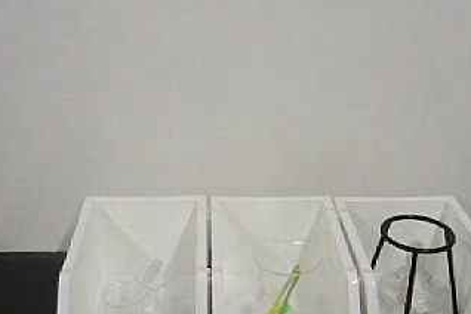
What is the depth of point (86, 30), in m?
0.893
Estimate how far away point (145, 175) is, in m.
0.976
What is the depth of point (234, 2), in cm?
88.7
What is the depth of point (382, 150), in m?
0.964
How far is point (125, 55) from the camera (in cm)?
90.9
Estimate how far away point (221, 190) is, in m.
0.988
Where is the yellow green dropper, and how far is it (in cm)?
(280, 308), 85.8 cm
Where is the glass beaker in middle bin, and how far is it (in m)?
(282, 276), 0.940 m
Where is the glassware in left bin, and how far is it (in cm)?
(137, 307), 85.4 cm
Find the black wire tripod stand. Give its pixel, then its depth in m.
(385, 240), 0.927 m
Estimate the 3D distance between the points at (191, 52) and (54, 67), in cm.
17.3
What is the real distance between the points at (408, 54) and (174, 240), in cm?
37.9
